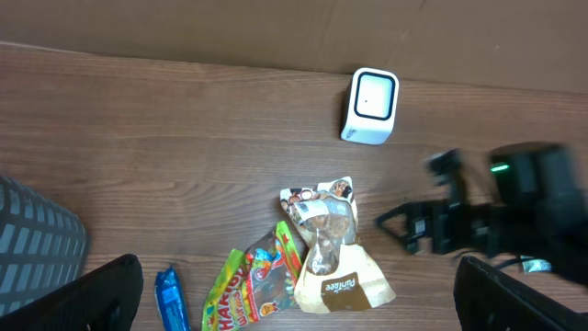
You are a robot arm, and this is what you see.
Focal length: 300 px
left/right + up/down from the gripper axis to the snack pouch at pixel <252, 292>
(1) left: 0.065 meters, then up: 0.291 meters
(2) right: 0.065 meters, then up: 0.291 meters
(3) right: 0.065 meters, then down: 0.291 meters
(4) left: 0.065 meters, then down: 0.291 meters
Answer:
4
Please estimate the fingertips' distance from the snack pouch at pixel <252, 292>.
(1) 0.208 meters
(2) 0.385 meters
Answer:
2
